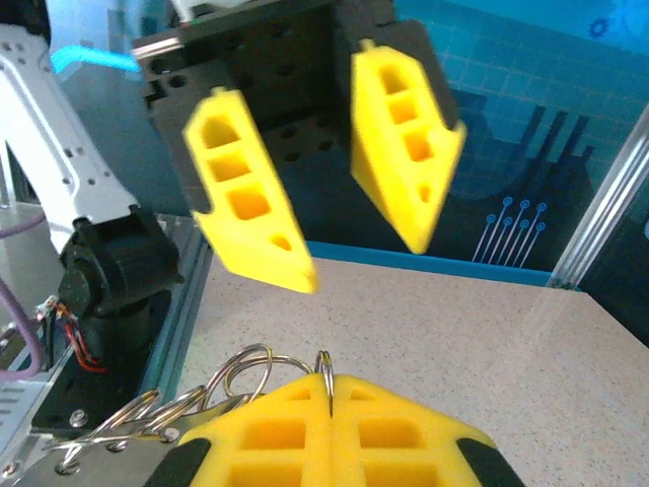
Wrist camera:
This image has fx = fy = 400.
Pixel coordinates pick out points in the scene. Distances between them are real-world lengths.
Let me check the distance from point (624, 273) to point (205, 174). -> 83.6 cm.
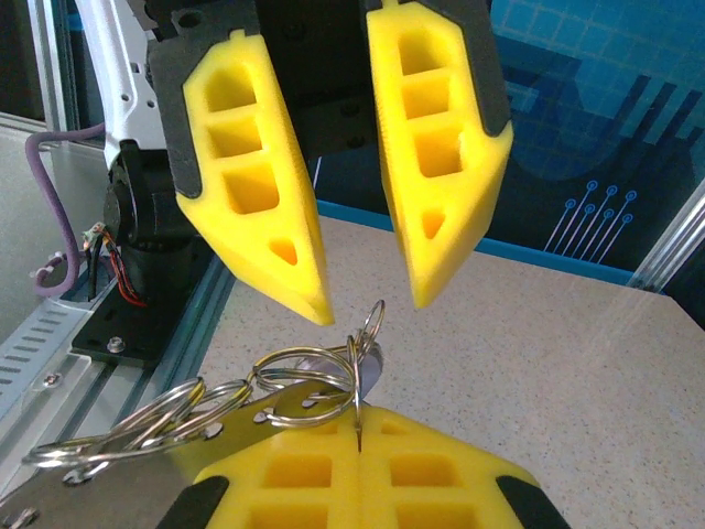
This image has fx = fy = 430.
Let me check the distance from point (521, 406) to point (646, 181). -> 49.8 cm.
